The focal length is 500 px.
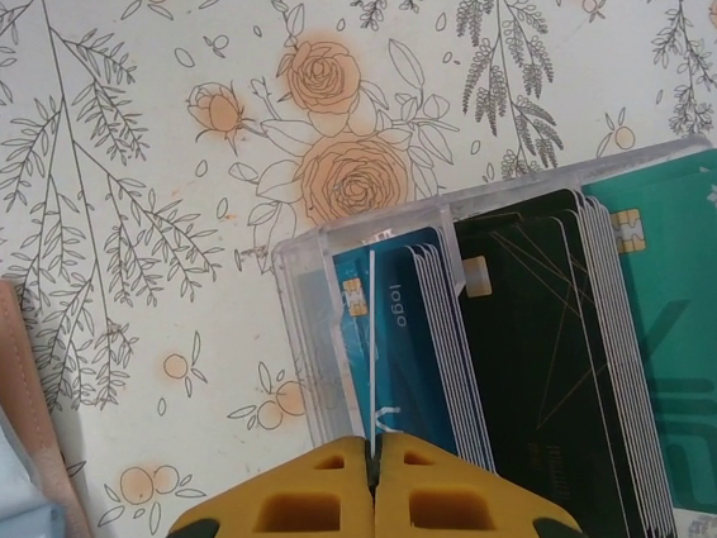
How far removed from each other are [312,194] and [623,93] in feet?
0.408

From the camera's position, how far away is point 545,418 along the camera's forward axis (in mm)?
128

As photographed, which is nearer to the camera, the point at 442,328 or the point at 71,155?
the point at 442,328

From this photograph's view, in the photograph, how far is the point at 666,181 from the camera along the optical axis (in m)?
0.120

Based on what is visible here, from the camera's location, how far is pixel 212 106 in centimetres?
17.9

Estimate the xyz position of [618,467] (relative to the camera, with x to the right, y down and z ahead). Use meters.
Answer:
(0.063, 0.048, 0.117)

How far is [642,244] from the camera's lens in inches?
4.94

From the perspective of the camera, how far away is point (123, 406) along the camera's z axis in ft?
0.567

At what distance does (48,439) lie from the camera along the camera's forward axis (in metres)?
0.167

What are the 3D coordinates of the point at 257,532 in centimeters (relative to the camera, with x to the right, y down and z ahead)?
(-1.2, 3.3, 6.1)

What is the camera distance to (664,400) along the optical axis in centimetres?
12.7

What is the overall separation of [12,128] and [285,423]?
139 millimetres

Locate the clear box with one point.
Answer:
[297, 295]

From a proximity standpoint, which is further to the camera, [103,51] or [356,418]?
[103,51]

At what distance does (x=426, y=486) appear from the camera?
70mm

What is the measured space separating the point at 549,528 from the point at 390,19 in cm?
17.5

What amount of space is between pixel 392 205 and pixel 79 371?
0.402 ft
